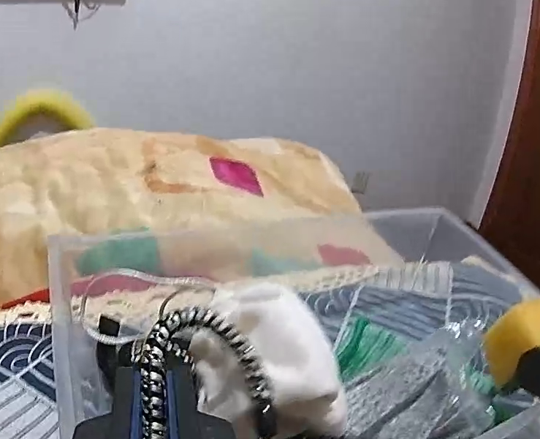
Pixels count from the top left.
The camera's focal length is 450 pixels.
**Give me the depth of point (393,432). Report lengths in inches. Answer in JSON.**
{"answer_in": 6.7}

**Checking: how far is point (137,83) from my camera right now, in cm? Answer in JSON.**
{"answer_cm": 137.2}

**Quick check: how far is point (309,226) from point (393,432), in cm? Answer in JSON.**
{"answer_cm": 12.6}

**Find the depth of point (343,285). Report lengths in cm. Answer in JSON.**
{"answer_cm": 31.8}

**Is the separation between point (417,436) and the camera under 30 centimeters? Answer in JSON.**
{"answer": true}

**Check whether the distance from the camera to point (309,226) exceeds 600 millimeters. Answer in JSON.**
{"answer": false}

